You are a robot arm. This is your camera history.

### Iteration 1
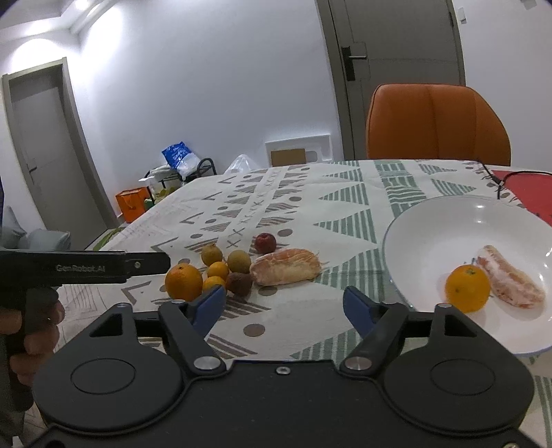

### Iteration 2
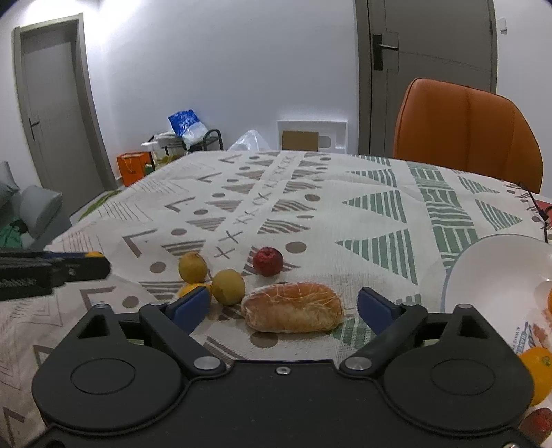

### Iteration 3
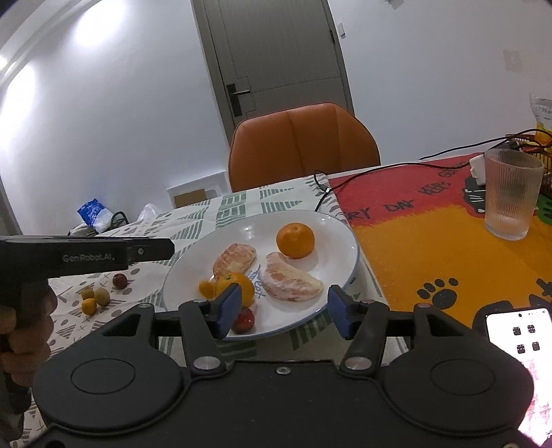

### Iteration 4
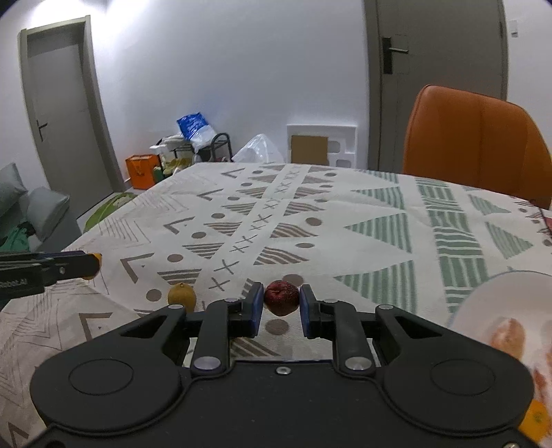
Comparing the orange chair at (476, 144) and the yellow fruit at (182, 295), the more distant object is the orange chair.
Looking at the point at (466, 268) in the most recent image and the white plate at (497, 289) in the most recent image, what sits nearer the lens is the white plate at (497, 289) in the most recent image.
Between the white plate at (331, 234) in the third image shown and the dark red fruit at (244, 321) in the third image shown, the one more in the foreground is the dark red fruit.
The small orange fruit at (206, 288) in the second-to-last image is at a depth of 26.1cm.
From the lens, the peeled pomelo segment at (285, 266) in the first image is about 24.8cm away.
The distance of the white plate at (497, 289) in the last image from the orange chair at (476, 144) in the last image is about 55.6cm.
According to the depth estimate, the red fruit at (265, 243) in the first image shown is 29.0cm from the camera.
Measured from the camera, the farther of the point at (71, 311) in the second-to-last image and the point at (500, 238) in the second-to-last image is the point at (71, 311) in the second-to-last image.
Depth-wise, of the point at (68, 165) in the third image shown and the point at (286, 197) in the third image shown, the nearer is the point at (286, 197) in the third image shown.
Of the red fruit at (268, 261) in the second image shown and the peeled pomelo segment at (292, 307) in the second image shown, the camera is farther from the red fruit.
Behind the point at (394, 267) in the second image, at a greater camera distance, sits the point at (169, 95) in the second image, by 155.7cm.
